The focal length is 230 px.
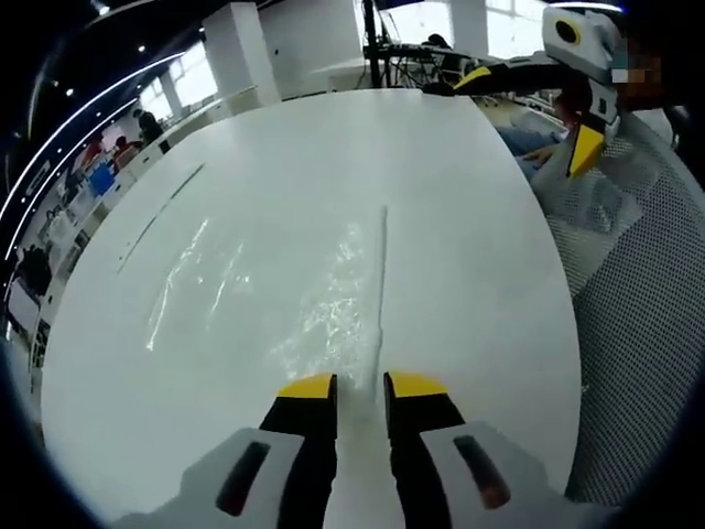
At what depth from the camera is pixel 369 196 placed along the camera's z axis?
0.744 ft

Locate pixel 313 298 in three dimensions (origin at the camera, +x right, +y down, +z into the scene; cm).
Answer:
(-3.2, 2.5, 16.6)

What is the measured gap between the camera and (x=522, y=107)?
2.62 meters

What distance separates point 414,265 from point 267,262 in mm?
123

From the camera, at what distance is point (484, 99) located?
2.69 meters

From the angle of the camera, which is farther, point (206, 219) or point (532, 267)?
point (206, 219)

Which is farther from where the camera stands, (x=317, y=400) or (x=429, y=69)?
(x=429, y=69)

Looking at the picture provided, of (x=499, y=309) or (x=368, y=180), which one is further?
(x=368, y=180)

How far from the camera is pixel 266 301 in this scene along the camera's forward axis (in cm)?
16.9

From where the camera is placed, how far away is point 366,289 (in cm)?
16.4

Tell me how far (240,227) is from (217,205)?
8.6 centimetres

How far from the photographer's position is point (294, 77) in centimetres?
327.8

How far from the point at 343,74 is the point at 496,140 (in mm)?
2010

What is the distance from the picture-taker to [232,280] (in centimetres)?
18.6

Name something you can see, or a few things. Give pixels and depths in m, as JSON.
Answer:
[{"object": "table", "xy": [441, 176], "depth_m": 0.235}]

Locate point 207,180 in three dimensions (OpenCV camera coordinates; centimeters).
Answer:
(-27.1, -15.1, 33.6)

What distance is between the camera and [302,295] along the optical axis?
0.17 meters

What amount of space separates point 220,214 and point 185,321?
5.77 inches
